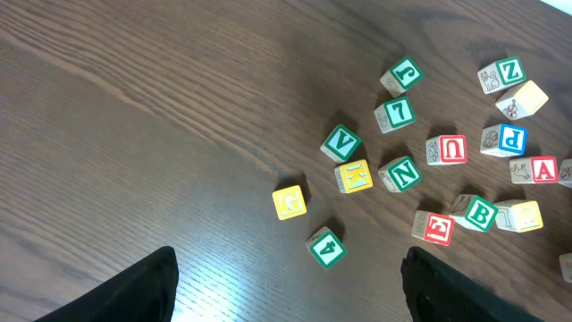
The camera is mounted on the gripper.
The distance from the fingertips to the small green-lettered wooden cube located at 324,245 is 216 mm.
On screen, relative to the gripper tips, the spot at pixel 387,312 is lower.
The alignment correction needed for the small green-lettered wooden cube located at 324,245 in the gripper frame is 38 mm right and 138 mm down.
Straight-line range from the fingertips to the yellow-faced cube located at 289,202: 208 mm.
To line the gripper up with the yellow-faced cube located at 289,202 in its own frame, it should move 1 mm right and 100 mm down.
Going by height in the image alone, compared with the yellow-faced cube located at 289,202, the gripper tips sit lower.
